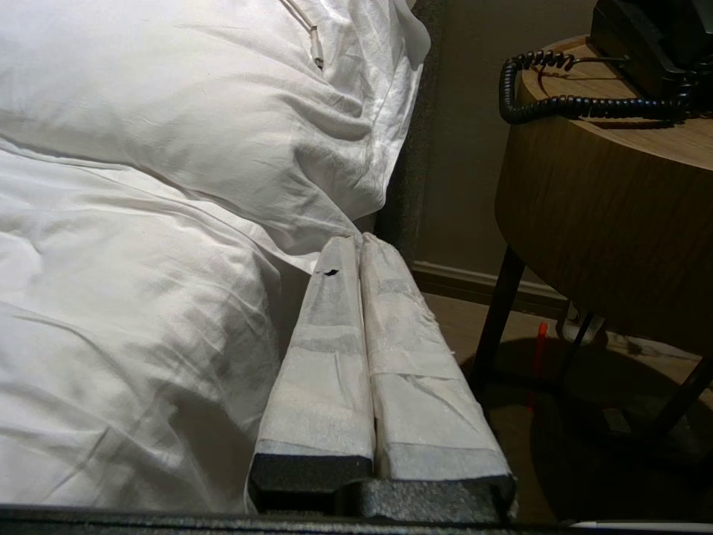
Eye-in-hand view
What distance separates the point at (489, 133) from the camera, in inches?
34.8 inches
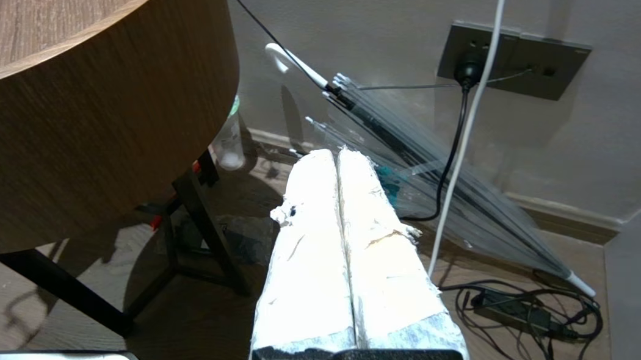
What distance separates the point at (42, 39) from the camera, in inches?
9.3 inches
